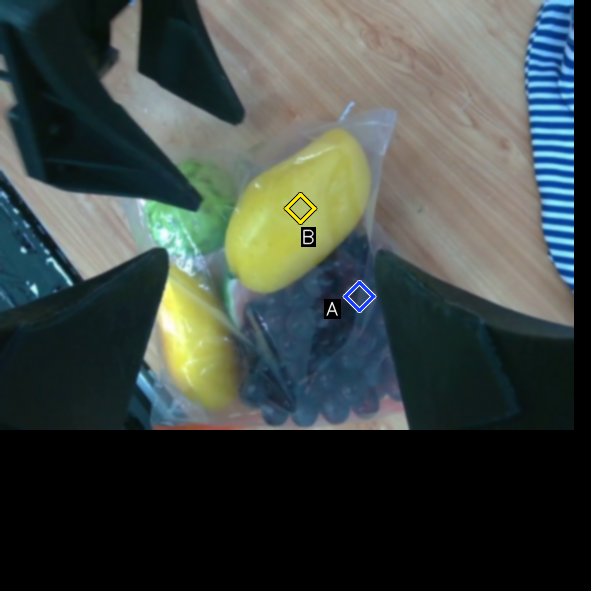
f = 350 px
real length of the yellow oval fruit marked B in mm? 111 millimeters.
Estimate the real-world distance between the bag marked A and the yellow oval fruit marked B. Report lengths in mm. 65 millimeters.
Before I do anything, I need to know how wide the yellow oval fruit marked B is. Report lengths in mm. 64 millimeters.
